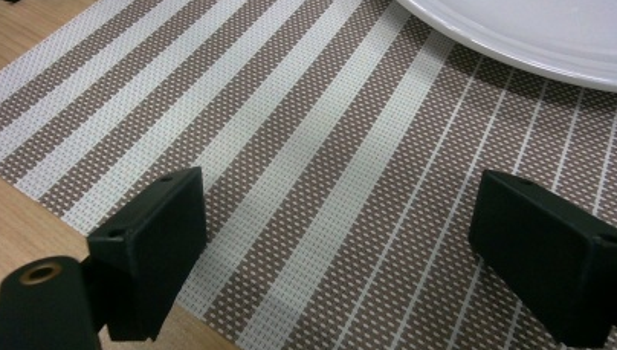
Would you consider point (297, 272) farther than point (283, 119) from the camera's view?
No

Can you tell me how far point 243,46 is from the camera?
138 mm

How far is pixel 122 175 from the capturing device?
0.363ft

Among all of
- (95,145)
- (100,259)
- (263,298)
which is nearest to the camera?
(100,259)

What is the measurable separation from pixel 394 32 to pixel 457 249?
0.093m

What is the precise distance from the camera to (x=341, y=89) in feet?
0.417

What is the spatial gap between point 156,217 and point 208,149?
0.175 feet

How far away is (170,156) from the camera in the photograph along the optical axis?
114 mm

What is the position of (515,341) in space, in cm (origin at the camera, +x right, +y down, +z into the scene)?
(5.5, 4.4, 8.9)

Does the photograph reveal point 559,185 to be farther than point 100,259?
Yes

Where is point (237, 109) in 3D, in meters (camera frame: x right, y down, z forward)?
(-0.026, -0.024, 0.123)

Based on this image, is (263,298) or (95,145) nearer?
(263,298)

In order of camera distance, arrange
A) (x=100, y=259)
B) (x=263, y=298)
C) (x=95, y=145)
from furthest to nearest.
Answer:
(x=95, y=145), (x=263, y=298), (x=100, y=259)

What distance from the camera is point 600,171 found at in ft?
0.365

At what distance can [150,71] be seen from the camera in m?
0.132

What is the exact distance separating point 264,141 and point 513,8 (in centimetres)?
12.3

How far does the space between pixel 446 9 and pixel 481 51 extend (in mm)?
23

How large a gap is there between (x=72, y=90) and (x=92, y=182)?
4.4cm

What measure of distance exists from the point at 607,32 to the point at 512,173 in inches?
3.21

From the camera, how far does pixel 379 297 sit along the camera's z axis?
93 mm

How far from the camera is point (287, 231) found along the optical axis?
102 mm

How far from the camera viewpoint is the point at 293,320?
3.57 inches

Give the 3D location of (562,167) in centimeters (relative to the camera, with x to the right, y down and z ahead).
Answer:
(8.6, -0.3, 11.2)
